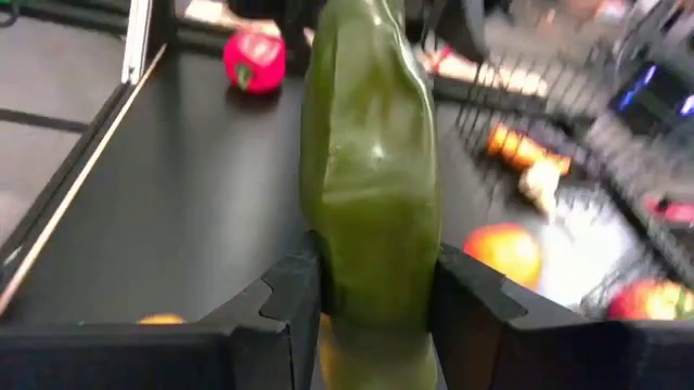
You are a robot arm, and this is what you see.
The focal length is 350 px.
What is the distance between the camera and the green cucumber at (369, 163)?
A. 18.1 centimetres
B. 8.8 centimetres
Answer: B. 8.8 centimetres
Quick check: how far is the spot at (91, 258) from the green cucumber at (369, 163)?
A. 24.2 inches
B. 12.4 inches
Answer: B. 12.4 inches
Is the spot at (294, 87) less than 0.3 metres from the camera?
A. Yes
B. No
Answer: B. No
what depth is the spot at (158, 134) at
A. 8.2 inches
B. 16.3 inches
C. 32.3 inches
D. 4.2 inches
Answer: B. 16.3 inches
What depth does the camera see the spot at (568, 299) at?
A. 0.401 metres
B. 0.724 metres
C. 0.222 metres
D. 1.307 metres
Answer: A. 0.401 metres
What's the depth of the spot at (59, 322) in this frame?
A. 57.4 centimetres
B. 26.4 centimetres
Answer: B. 26.4 centimetres
